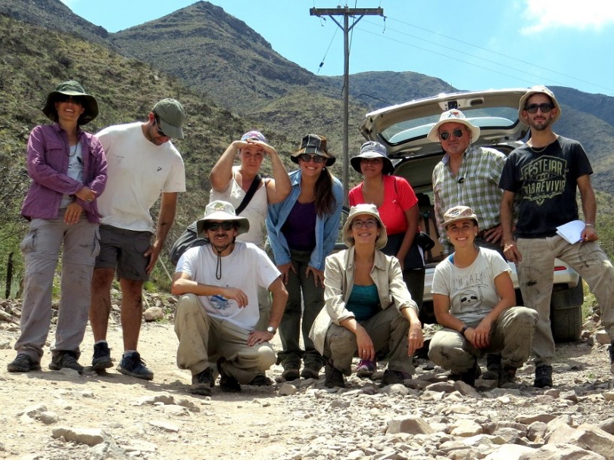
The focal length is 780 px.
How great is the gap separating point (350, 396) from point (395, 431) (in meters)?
1.17

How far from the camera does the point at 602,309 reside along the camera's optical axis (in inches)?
211

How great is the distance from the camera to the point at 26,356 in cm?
522

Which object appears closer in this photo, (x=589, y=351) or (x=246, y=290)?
(x=246, y=290)

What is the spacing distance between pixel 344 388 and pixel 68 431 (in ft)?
7.33

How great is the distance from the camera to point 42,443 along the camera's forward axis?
3556 millimetres

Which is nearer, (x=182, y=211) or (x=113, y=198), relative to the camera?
(x=113, y=198)

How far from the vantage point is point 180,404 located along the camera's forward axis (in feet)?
15.4

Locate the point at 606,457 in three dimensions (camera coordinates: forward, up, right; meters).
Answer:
(3.18, -0.94, 1.24)

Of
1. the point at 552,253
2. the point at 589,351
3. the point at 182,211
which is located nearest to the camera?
the point at 552,253

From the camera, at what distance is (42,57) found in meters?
32.3

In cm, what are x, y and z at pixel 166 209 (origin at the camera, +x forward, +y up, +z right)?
(611, 16, -110)

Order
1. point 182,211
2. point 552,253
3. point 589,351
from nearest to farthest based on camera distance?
point 552,253
point 589,351
point 182,211

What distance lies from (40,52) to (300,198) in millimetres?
29473

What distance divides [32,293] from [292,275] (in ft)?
6.74

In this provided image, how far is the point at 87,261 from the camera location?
549 cm

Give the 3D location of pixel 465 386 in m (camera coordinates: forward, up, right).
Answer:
(5.01, -1.01, 1.03)

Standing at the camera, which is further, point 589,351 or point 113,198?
point 589,351

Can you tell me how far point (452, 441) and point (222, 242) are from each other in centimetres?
260

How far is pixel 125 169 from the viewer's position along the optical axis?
580 centimetres

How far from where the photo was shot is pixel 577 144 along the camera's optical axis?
17.9 feet

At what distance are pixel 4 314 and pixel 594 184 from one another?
65.7 metres

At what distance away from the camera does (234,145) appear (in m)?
6.03
